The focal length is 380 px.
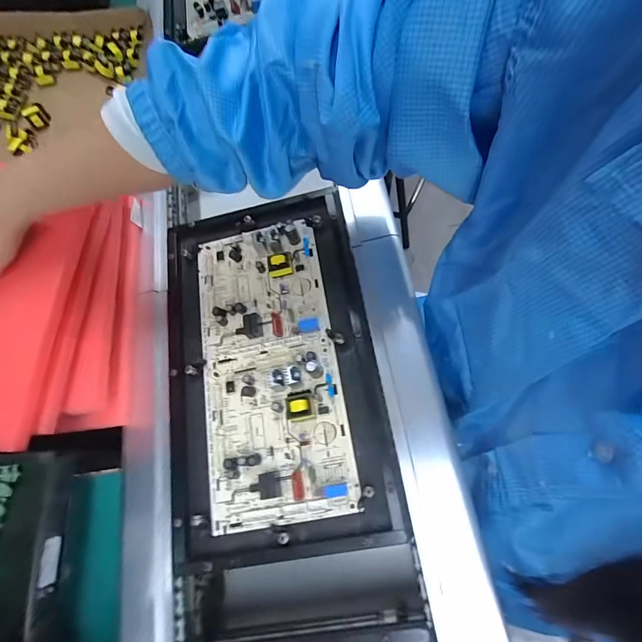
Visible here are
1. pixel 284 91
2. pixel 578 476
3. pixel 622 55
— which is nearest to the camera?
pixel 622 55

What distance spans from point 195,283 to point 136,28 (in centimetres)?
39.7

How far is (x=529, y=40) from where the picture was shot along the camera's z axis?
0.165 m

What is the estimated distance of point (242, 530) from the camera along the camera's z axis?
0.316 m

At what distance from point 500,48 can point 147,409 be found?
1.283ft

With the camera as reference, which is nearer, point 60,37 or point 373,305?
point 373,305

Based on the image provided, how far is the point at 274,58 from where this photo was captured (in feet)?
0.746

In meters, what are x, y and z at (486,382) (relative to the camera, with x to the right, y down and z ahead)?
(0.127, 0.047, 0.288)

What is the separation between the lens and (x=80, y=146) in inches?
19.68

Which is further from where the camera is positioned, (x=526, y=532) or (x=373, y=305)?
(x=373, y=305)

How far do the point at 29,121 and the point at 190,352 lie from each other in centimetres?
38.0

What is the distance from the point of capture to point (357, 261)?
1.266 feet

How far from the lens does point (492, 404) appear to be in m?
0.285

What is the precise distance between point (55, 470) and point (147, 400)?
0.332 ft

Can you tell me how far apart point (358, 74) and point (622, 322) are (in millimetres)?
184

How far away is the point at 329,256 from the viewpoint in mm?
391

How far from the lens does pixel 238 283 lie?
0.397 metres

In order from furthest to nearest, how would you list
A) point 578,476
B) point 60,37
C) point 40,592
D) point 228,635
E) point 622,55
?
point 60,37 → point 228,635 → point 40,592 → point 578,476 → point 622,55

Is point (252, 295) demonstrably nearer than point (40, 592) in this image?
No

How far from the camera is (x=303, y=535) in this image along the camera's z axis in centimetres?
30.7

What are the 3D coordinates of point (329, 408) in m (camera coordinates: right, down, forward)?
(0.008, 0.079, 0.338)

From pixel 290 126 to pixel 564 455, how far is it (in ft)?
0.893

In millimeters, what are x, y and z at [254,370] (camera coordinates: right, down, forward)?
(-64, 47, 364)
